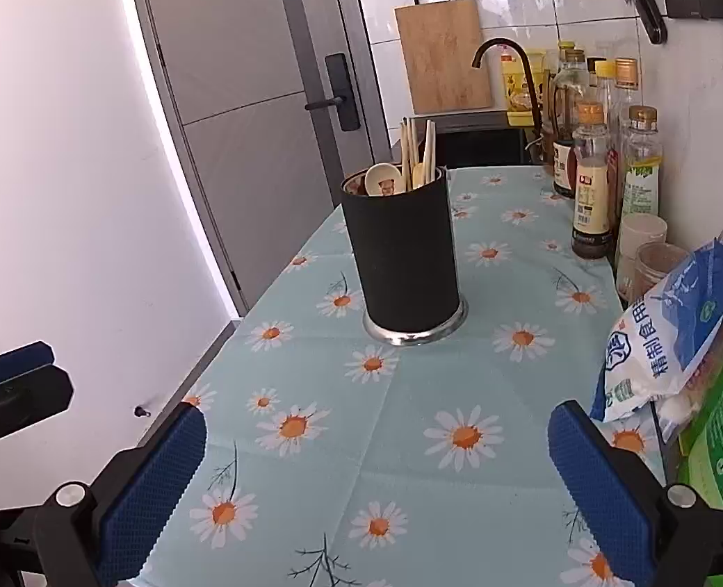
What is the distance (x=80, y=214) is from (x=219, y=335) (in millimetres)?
960

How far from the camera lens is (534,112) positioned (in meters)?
1.061

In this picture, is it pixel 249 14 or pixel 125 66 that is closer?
pixel 249 14

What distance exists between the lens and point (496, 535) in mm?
249

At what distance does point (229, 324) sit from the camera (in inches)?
83.82

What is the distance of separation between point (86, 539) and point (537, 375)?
37.5cm

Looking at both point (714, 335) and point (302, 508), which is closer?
point (714, 335)

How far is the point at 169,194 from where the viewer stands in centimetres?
171.5

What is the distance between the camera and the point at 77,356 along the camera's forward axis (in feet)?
4.313

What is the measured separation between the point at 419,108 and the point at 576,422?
135.1 cm

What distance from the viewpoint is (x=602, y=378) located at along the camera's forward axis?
0.335m

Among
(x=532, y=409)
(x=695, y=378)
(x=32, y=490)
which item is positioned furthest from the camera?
(x=32, y=490)

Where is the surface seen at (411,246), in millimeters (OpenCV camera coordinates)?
(46, -43, 393)

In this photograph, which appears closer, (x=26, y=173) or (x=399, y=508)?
(x=399, y=508)

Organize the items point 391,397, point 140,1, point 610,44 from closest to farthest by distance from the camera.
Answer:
point 391,397 < point 610,44 < point 140,1

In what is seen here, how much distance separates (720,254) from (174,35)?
5.979 feet

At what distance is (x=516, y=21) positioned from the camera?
3.404ft

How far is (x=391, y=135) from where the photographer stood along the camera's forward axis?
54.94 inches

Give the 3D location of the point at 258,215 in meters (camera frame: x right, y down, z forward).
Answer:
(-0.436, -0.332, 1.758)

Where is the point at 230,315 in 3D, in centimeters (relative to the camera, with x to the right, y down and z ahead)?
(-67.6, 11.5, 213.4)

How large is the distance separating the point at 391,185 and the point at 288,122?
3.915ft

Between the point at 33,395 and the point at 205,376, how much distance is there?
357mm

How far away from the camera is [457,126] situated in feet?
4.053
